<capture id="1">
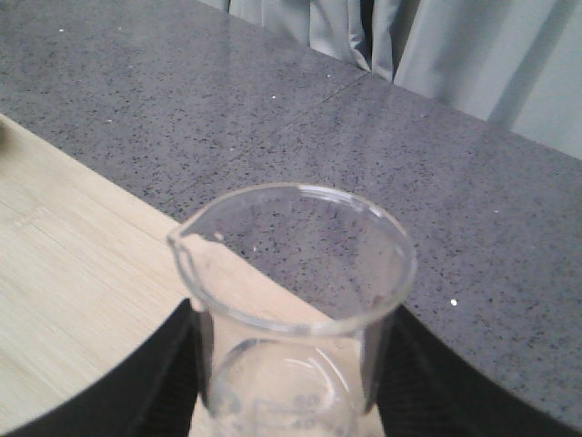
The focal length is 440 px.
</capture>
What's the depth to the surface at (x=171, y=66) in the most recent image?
Roughly 41.9cm

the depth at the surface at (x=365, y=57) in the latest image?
Roughly 48.7cm

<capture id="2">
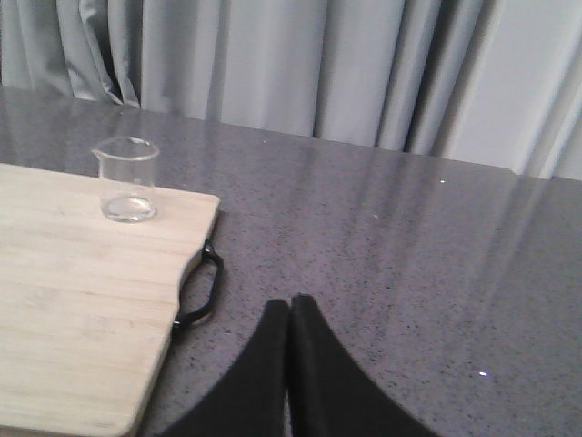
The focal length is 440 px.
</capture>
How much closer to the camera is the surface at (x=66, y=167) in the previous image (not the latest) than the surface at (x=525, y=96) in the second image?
46.3cm

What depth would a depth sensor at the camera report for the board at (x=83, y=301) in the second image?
Roughly 28.6cm

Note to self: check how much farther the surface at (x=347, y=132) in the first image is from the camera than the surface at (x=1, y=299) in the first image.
Roughly 19.6cm

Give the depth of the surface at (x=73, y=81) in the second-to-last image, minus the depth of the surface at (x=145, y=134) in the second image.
-27.6cm

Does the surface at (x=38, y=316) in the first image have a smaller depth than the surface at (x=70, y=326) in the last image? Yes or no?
Yes

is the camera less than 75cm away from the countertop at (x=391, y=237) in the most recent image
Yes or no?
Yes

